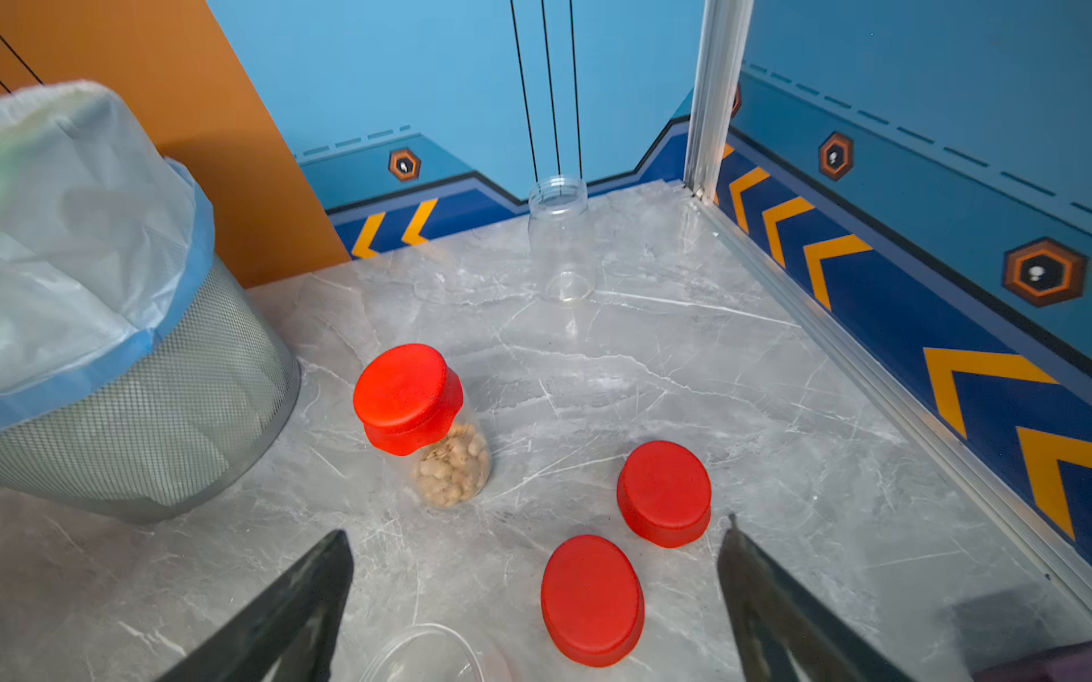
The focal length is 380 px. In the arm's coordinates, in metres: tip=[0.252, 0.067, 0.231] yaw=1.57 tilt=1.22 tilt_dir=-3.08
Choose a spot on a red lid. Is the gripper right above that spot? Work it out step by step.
Red lid: pixel (593, 600)
Where the gripper would land: (586, 648)
Offset right in the picture ≈ 0.006 m
Offset up in the picture ≈ 0.023 m
Picture right, in the arm's axes = (cos(yaw), sin(yaw)) = (cos(1.57), sin(1.57)) = (0.001, 1.000)
Picture up, in the arm's axes = (-sin(yaw), cos(yaw)) = (-1.000, 0.001)
Move = offset right × picture right + offset up × picture up = 0.006 × (0.001, 1.000) + 0.023 × (-1.000, 0.001) = (-0.023, 0.006) m
Goal = tip + move = (0.252, 0.067) + (-0.023, 0.006) = (0.229, 0.073) m
Distance to move = √((-0.023)² + 0.006²) = 0.024 m
Lined up (within 0.02 m)? 0.024 ≥ 0.02, so no
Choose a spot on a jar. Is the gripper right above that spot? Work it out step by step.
Jar: pixel (411, 406)
Where the gripper would land: (586, 648)
Offset right in the picture ≈ -0.096 m
Offset up in the picture ≈ 0.106 m
Picture right, in the arm's axes = (cos(yaw), sin(yaw)) = (cos(1.57), sin(1.57)) = (0.001, 1.000)
Picture up, in the arm's axes = (-sin(yaw), cos(yaw)) = (-1.000, 0.001)
Move = offset right × picture right + offset up × picture up = -0.096 × (0.001, 1.000) + 0.106 × (-1.000, 0.001) = (-0.106, -0.096) m
Goal = tip + move = (0.252, 0.067) + (-0.106, -0.096) = (0.146, -0.029) m
Distance to move = √((-0.106)² + (-0.096)²) = 0.143 m
Lined up (within 0.02 m)? 0.143 ≥ 0.02, so no
